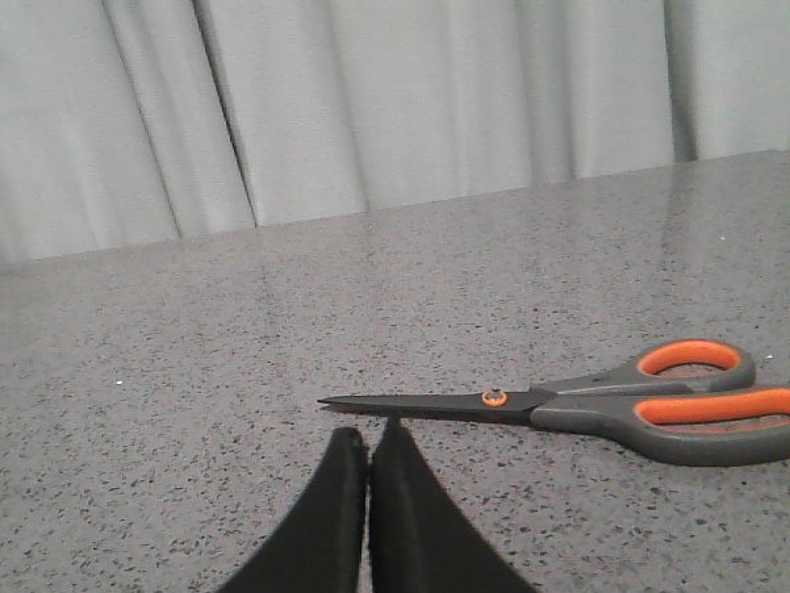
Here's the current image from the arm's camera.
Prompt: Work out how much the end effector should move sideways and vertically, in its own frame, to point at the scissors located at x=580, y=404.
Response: Right: 8.6 centimeters, then down: 6.2 centimeters.

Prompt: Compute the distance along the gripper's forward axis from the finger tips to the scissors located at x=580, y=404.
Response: 12.8 centimeters.

